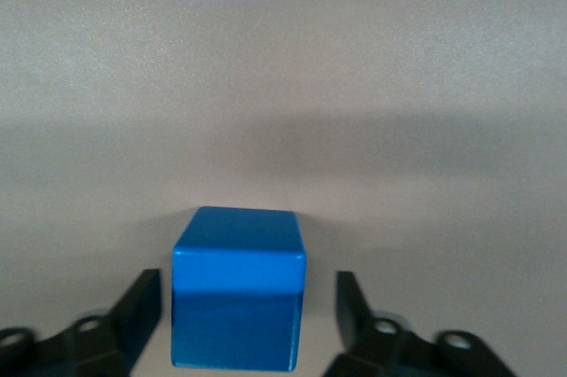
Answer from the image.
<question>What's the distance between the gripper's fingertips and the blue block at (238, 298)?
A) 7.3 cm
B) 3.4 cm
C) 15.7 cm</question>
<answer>B</answer>
